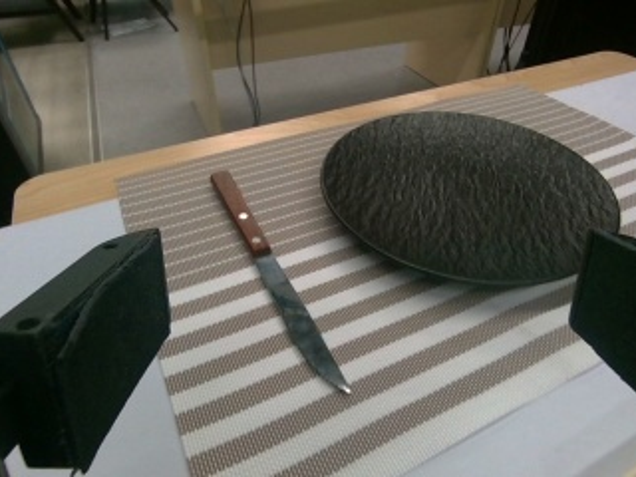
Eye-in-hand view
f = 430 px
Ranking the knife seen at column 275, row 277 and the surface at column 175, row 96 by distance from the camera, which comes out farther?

The surface at column 175, row 96

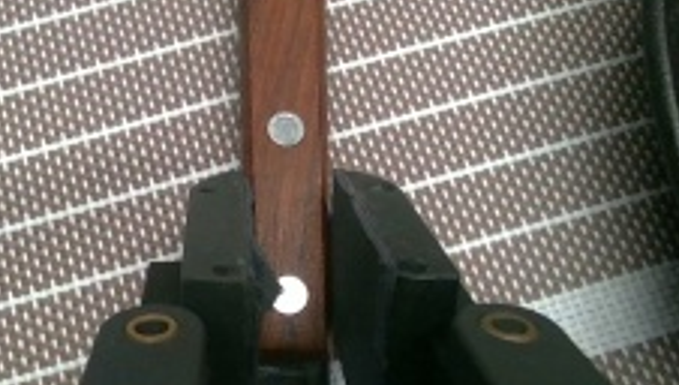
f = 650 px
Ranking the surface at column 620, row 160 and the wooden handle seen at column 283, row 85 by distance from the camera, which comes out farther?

The surface at column 620, row 160

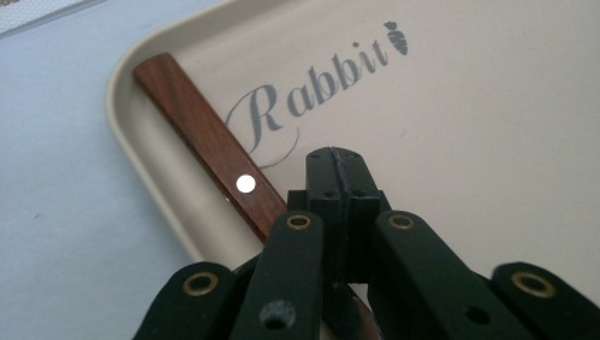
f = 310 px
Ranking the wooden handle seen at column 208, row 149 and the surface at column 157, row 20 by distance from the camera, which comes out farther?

The surface at column 157, row 20

